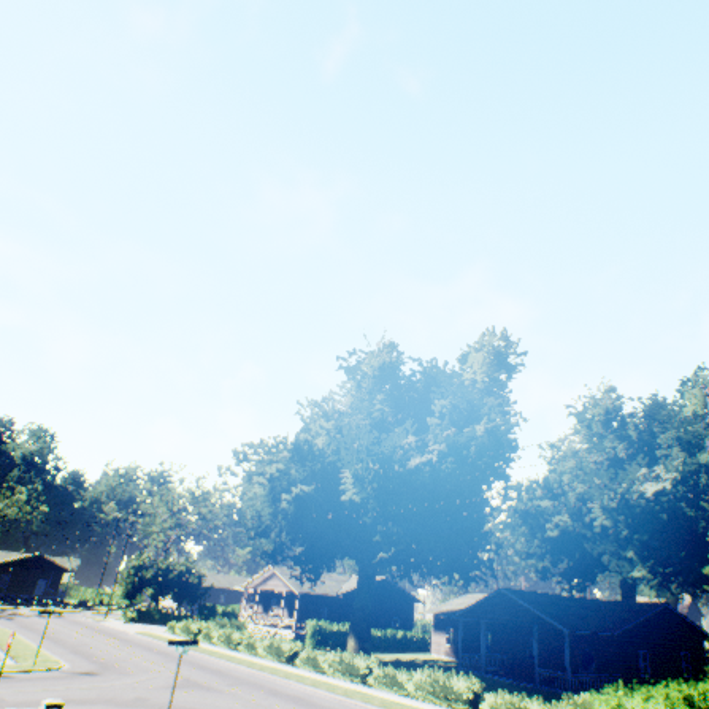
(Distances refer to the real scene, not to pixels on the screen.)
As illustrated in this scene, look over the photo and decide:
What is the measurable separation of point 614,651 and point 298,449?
81.5ft

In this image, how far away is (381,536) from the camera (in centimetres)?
3415

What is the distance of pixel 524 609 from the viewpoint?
32.5m

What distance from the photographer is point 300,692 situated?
75.7 feet

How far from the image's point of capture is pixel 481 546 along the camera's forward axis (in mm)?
29214

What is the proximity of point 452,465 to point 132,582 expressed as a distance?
43.9m

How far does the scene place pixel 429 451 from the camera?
31010mm

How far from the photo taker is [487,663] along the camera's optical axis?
37.1 metres

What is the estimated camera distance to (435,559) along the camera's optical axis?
102 feet

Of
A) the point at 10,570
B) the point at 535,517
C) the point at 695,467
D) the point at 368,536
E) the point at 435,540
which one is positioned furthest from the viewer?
the point at 10,570

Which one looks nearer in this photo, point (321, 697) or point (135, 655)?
point (321, 697)

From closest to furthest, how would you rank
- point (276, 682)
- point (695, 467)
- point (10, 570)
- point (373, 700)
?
1. point (373, 700)
2. point (276, 682)
3. point (695, 467)
4. point (10, 570)

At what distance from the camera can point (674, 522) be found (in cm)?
3925

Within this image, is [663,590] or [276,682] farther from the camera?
[663,590]

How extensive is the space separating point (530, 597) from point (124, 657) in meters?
25.9

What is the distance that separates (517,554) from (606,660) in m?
24.3

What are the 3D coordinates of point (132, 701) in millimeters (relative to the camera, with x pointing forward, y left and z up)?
(18683, 8117, -13045)

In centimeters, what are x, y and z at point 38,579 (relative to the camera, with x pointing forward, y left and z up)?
(7886, 4737, -3504)

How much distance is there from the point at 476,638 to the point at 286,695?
2567 centimetres

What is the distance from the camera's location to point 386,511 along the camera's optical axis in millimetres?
31061

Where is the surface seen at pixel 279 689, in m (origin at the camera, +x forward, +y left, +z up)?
(23.46, 3.44, -16.12)

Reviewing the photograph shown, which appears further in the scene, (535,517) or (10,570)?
(10,570)

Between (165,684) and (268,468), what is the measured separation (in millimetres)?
12931
